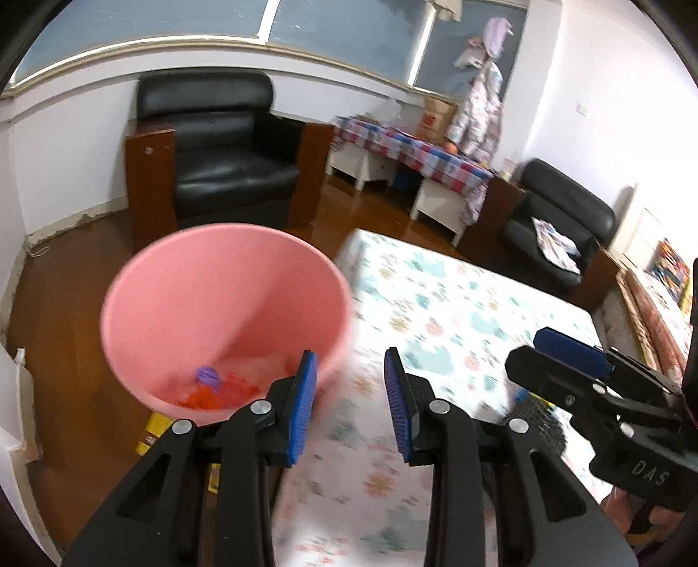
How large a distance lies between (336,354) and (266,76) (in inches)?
65.94

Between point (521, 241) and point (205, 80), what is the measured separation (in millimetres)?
1862

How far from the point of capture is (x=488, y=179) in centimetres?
127.9

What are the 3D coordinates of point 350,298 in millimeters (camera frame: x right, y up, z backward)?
(1, -10, -232)

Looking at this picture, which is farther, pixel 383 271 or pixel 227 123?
pixel 227 123

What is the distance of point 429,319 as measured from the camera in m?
0.301

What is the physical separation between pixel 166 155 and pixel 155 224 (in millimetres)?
255

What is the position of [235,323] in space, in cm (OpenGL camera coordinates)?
(-15.7, -4.9, -34.2)

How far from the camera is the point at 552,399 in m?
0.085

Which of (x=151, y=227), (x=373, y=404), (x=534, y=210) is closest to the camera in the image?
(x=373, y=404)

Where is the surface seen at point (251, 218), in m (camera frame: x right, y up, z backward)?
(-0.424, 0.294, -1.069)

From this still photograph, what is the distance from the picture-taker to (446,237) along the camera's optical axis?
1697 millimetres

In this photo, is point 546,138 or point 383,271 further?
point 546,138

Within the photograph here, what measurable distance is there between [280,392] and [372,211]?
1.742m

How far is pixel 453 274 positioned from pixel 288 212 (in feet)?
3.269

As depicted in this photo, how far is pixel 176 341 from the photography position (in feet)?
0.920

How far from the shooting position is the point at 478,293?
367 mm

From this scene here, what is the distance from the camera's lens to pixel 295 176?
107.7 centimetres

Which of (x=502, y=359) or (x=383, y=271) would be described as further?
(x=383, y=271)

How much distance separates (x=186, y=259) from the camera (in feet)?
0.852

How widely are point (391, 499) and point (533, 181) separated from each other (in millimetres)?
2015

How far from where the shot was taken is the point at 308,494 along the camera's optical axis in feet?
0.434

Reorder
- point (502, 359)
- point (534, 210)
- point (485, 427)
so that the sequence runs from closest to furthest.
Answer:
point (485, 427) → point (502, 359) → point (534, 210)
